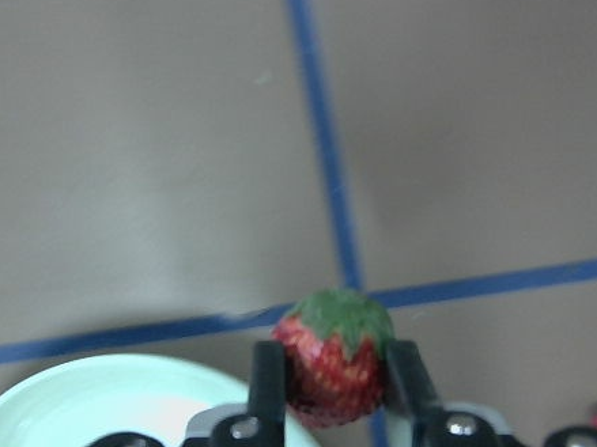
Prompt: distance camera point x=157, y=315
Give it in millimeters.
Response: 305 millimeters.

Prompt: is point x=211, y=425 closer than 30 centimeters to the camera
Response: Yes.

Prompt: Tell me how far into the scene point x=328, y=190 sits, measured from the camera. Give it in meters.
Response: About 0.291 meters from the camera.

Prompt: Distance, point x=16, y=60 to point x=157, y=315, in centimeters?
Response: Somewhere around 13.3 centimeters.

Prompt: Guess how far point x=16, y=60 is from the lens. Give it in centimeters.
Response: Maybe 28.4 centimeters.

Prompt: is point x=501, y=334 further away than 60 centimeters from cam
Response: No.

